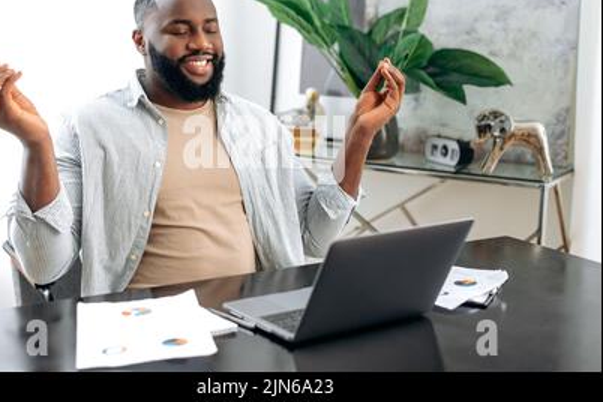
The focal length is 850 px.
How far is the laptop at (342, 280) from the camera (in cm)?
111.3
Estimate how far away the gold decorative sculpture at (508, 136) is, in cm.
235.7
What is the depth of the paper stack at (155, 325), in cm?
114.5
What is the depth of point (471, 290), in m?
1.37
